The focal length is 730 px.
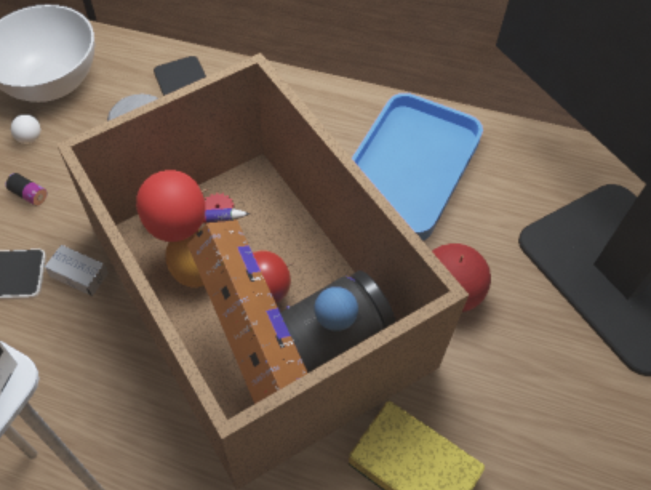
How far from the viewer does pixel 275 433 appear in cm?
67.7

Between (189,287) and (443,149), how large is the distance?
0.389m

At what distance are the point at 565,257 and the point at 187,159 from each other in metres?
0.473

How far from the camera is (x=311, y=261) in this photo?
2.939 ft

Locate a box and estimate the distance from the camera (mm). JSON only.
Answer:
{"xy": [245, 309], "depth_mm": 687}

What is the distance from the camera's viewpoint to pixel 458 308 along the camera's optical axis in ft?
2.299

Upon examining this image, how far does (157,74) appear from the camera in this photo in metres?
1.054

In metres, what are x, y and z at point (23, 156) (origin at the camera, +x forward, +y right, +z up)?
(0.976, -0.420, 0.124)

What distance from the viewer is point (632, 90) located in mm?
760

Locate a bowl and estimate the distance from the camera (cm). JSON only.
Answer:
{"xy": [37, 52], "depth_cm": 106.6}

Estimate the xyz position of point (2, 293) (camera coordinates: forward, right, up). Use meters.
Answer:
(0.852, -0.392, -0.060)

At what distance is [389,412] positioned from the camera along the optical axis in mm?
770

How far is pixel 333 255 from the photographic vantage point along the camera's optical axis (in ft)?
2.958

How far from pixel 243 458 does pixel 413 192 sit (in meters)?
0.427

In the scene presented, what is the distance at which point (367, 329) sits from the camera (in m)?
0.748
